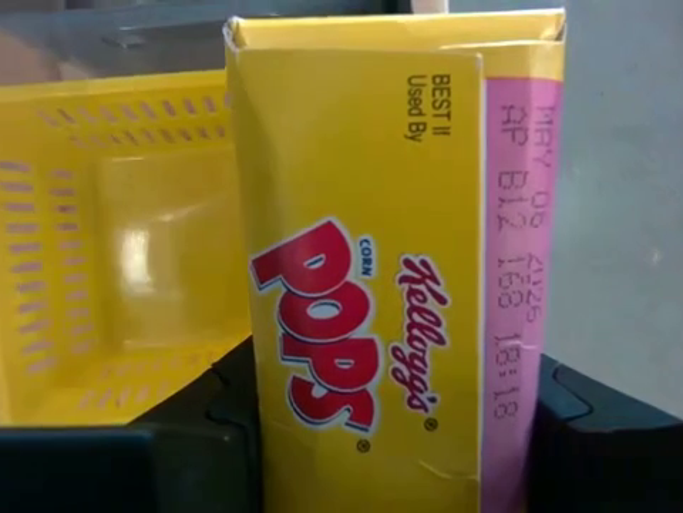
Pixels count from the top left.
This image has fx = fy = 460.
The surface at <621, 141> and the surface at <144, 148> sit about 49.3 in from each other.
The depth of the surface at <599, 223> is 45.2 in.
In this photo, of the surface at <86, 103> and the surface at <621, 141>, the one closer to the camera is the surface at <86, 103>.
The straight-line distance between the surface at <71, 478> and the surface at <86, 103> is 5.7 in.
